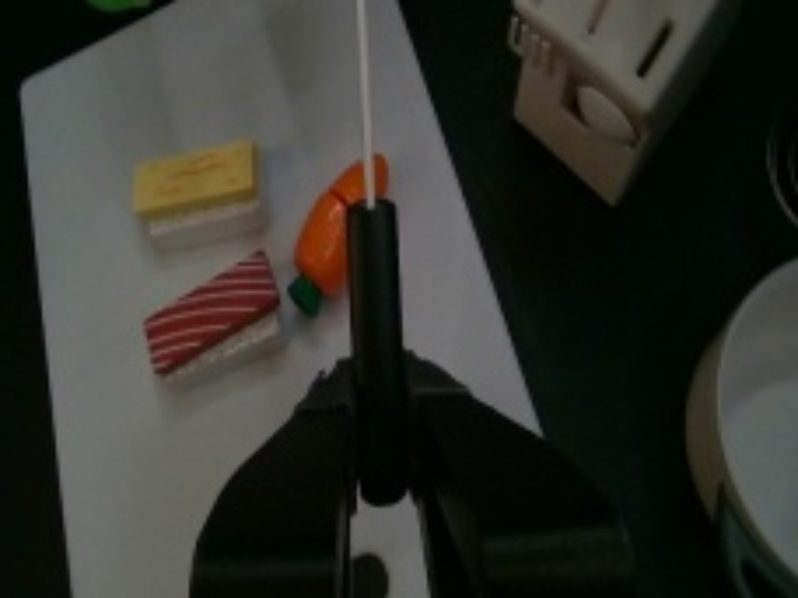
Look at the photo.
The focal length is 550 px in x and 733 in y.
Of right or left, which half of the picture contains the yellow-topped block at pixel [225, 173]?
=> Left
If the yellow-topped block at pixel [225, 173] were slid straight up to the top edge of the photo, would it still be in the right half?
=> No
